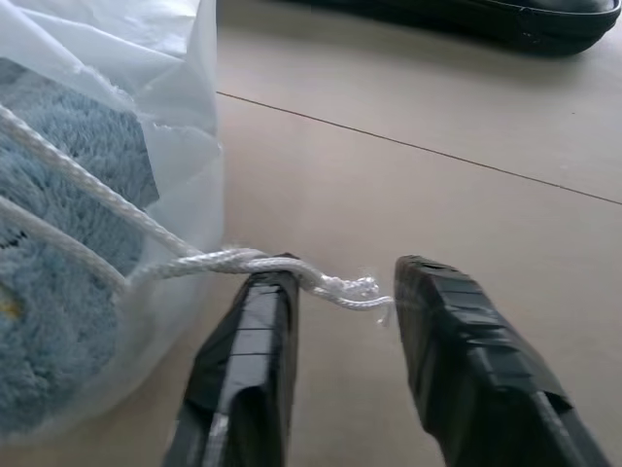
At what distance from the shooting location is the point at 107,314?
79 millimetres

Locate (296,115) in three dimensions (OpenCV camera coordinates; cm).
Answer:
(-0.5, -6.7, 21.6)

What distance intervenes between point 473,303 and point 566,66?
10.85 inches

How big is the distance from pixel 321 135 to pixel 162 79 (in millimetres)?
113

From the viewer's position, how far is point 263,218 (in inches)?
6.47

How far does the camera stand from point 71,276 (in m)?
0.075

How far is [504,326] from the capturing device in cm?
6.5

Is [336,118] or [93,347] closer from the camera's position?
[93,347]

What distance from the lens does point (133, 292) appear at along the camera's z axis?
0.263 ft

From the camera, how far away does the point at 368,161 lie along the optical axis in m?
0.193

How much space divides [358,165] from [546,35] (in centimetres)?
19.3

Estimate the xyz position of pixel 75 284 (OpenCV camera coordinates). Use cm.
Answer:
(-4.5, 1.0, 7.5)

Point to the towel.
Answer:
(58, 321)

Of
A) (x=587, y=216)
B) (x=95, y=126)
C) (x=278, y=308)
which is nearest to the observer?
(x=278, y=308)

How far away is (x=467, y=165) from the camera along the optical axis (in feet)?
0.634

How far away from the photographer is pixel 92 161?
0.088 m

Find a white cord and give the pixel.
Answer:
[243,262]

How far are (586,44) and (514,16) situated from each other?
6.0 cm

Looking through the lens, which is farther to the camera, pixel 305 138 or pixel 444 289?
pixel 305 138
